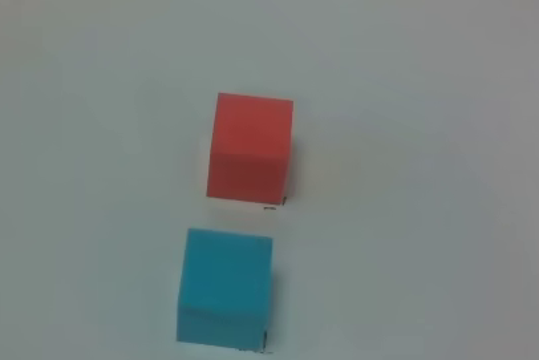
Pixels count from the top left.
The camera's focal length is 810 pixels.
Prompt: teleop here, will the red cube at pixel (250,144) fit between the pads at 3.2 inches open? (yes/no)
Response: Yes

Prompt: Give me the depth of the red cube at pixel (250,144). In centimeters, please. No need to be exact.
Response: 41 centimeters

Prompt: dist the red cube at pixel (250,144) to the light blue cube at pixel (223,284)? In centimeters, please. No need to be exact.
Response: 8 centimeters

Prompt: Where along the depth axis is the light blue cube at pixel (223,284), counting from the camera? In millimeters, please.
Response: 369 millimeters

